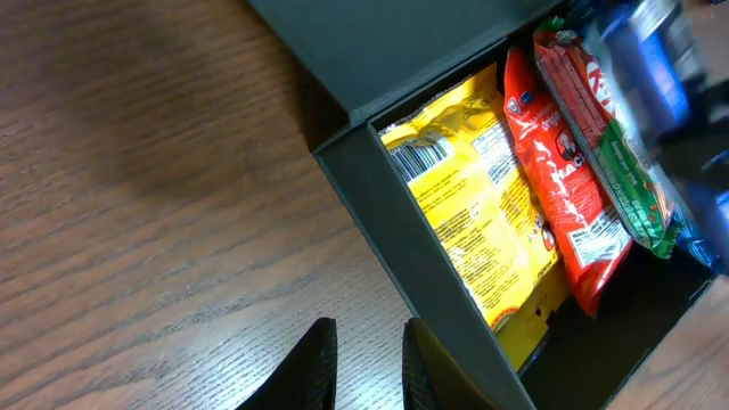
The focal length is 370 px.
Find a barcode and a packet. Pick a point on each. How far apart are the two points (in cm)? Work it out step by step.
Barcode: at (416, 158), depth ~ 18.6 cm
Packet: at (449, 146), depth ~ 19.0 cm
Gap across the image ~ 1.9 cm
Depth gap = 19.0 - 18.6 = 0.4 cm
Straight-line distance = sqrt(gap across the image**2 + depth gap**2) = sqrt(1.9**2 + 0.4**2) = 1.9 cm
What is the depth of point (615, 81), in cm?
19.2
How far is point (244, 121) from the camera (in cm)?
19.8
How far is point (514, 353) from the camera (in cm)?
21.9
